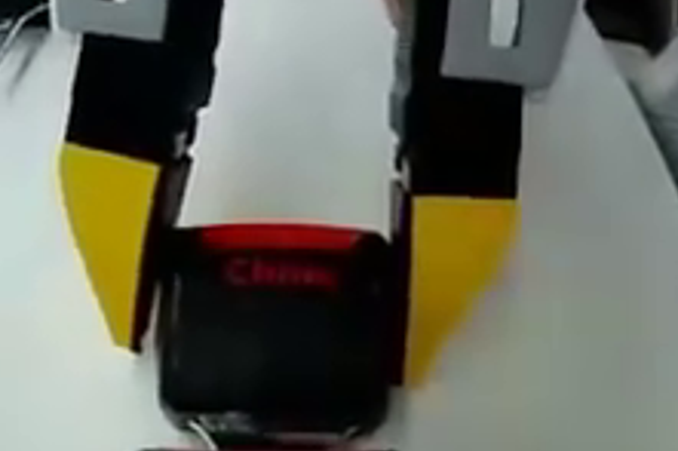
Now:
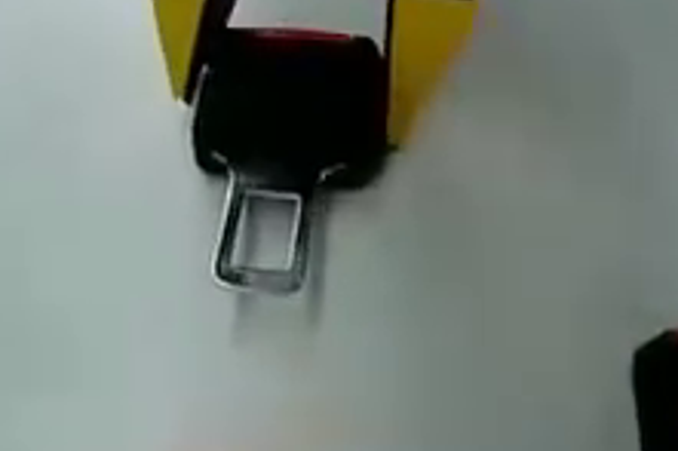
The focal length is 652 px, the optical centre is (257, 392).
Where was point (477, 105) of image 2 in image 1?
hidden
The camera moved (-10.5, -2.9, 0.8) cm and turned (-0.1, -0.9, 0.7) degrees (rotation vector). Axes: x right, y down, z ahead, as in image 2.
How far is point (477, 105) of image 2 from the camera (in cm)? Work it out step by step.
Same point in image 1: hidden, so can't triangulate
Estimated depth ≈ 18.3 cm
